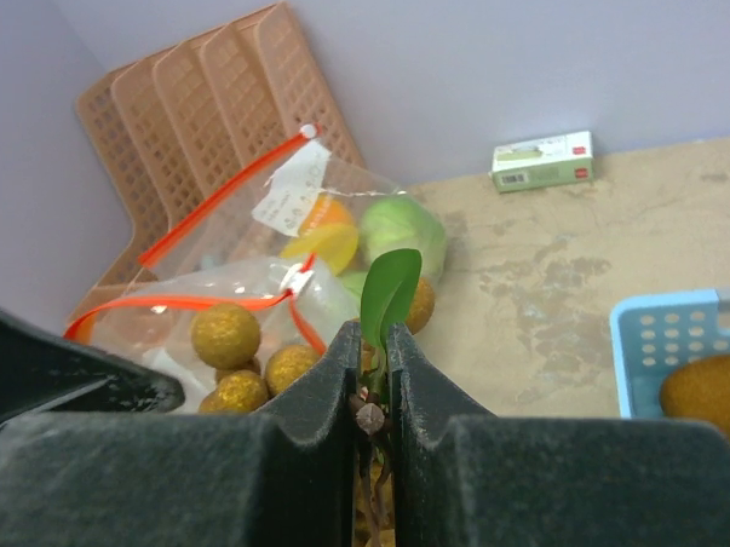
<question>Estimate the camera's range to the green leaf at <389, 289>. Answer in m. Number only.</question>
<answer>0.152</answer>
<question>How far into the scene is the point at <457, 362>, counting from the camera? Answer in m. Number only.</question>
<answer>0.441</answer>
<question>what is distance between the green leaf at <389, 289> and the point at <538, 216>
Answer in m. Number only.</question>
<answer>0.431</answer>
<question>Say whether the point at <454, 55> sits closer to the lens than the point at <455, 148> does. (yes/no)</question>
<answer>Yes</answer>
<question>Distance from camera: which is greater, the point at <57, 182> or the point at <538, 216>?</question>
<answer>point at <57, 182></answer>
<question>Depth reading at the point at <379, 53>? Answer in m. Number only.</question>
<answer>0.571</answer>
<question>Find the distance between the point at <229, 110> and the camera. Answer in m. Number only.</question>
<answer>0.576</answer>
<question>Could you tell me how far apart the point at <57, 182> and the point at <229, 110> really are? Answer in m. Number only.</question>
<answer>0.265</answer>
